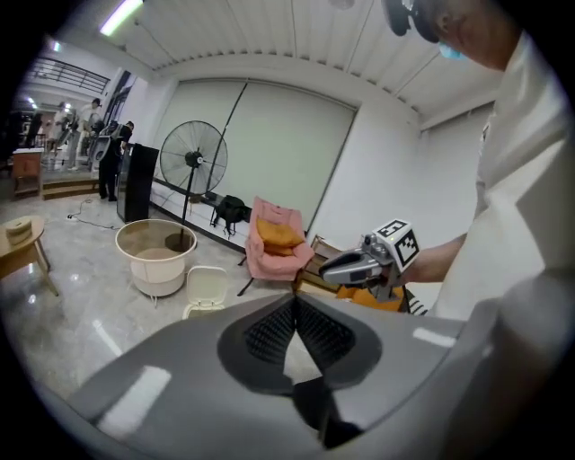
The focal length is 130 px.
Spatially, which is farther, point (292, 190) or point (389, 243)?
point (292, 190)

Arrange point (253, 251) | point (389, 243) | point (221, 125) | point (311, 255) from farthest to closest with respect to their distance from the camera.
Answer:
point (221, 125)
point (311, 255)
point (253, 251)
point (389, 243)

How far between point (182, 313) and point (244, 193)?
5.448 ft

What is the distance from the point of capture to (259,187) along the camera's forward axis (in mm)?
1905

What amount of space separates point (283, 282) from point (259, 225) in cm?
78.4

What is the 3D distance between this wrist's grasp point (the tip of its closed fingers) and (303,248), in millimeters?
1304

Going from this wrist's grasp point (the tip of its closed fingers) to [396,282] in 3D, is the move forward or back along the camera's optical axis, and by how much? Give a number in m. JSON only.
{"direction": "forward", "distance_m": 0.105}

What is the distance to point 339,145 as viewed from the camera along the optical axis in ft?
5.517

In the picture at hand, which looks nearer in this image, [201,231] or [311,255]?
[311,255]

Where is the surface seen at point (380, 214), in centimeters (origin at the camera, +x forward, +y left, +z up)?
(161.6, -121.6, 19.0)

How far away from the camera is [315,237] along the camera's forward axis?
1.615 metres

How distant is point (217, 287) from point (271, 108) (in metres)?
2.344

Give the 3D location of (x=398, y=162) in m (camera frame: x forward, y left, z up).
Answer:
(1.479, -1.515, 0.927)

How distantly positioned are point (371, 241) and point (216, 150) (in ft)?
5.188

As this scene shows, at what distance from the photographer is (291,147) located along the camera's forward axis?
68.88 inches

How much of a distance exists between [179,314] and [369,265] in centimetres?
121.5

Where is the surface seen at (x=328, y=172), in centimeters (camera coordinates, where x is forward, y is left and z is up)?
(177.7, -53.9, 77.7)

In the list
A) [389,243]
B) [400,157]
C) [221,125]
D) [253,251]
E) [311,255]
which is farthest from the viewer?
[221,125]

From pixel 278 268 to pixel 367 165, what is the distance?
1.690 meters

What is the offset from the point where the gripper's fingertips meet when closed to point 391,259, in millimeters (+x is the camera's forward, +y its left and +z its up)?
(92, -169, -1)

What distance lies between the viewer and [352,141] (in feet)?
4.996

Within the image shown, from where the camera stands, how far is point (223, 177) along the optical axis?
1916mm

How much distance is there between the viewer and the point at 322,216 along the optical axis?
1739 mm

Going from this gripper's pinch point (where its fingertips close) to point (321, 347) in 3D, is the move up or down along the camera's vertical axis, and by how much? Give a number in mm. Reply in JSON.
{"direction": "down", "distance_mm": 27}

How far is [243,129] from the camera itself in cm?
173.9

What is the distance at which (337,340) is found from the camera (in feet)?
0.202
